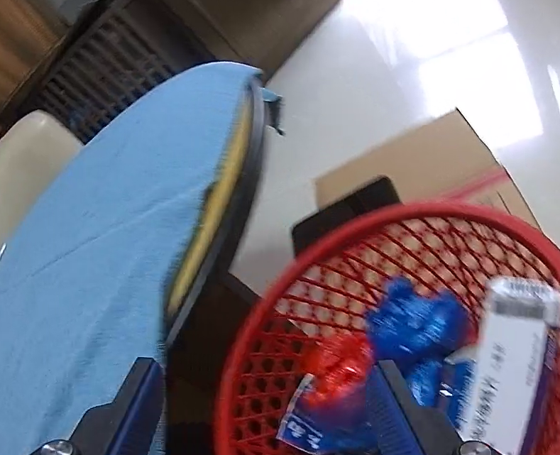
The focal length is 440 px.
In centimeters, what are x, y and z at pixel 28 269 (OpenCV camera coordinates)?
(-41.3, 6.5, 63.1)

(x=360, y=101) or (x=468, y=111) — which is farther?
(x=360, y=101)

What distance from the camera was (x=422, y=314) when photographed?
27.4 cm

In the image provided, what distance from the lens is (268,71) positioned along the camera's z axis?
2148 mm

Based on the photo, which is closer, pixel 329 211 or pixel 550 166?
pixel 329 211

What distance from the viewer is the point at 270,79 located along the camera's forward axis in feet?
7.136

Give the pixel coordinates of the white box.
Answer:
(512, 375)

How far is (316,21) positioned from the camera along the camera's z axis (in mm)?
2319

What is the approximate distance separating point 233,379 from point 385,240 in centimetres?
14.8

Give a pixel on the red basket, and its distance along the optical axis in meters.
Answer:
(253, 418), 0.285 meters

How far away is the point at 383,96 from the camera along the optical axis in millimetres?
1504

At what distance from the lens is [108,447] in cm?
7.6

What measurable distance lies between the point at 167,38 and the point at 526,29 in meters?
1.727

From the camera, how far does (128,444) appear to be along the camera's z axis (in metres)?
0.083

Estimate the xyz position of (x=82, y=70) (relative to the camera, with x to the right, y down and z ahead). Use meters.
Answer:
(-1.119, -0.918, 2.208)

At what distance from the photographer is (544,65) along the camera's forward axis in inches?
43.04

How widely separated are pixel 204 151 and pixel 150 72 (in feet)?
6.638

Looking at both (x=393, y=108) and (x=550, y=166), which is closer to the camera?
(x=550, y=166)

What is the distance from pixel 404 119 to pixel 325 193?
2.983 ft
